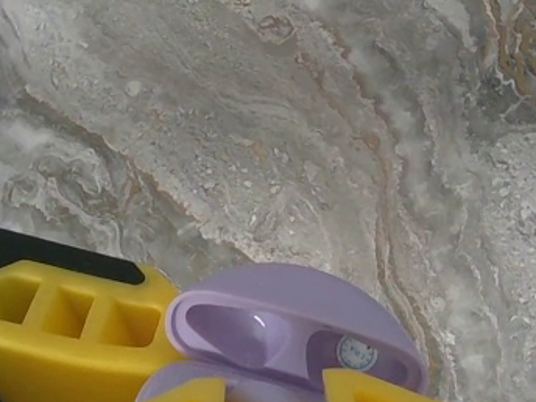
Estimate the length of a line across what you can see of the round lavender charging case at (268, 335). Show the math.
Actual size ≈ 4.4 cm
Endpoints: (168, 331), (412, 343)
Apparent size = √((412 - 168)² + (343 - 331)²) = 244 px
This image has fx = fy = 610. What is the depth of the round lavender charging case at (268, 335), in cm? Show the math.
Depth = focal length · actual size / apparent size = 610 · 4.4 / 244 = 11.0 cm
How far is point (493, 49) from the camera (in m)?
0.288
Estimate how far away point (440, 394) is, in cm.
26.3
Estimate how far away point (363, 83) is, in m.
0.309
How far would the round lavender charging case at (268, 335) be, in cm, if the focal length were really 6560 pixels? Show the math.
Depth = focal length · actual size / apparent size = 6560 · 4.4 / 244 = 118.3 cm
